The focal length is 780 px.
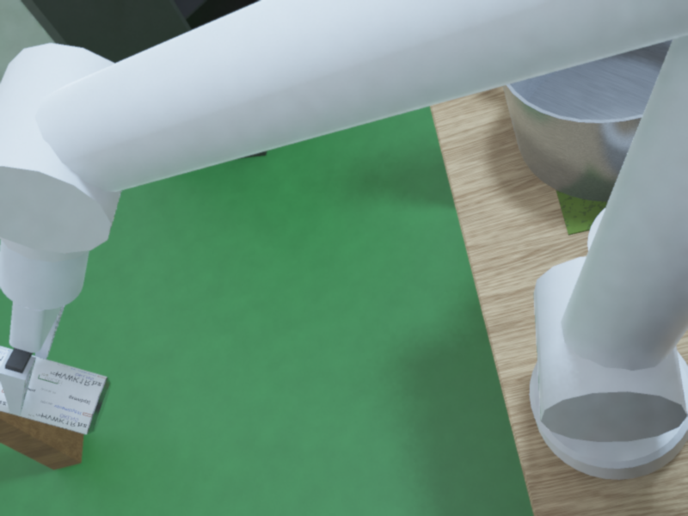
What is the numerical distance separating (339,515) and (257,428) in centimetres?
27.0

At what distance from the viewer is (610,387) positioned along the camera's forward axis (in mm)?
487

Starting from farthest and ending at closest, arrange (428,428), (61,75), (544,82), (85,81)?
(428,428) > (544,82) > (61,75) > (85,81)

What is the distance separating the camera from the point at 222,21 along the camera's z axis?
385 millimetres

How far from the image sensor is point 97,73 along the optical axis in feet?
1.482

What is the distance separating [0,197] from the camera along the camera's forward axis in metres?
0.477

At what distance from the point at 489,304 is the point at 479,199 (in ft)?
0.396

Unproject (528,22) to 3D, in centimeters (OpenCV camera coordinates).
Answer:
(6.8, -8.7, 29.0)

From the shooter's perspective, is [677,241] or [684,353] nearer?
[677,241]

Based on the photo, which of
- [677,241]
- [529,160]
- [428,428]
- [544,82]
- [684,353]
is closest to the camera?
[677,241]

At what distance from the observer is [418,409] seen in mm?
1572

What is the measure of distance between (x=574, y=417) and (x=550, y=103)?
0.394 metres

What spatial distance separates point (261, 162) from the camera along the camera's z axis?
2.090 m

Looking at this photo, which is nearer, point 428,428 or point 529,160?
point 529,160

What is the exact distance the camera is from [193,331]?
6.100ft

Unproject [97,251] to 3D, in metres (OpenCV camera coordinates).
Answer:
(-0.664, -0.017, 2.107)

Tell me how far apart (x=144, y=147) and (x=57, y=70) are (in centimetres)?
11.5

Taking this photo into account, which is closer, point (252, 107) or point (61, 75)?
point (252, 107)

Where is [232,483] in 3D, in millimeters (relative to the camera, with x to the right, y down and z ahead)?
(-230, 466, 1615)

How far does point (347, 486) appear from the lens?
1.534m

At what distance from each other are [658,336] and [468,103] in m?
0.457

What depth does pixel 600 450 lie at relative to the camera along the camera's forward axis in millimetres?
581

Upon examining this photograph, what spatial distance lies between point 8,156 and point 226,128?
0.492 ft
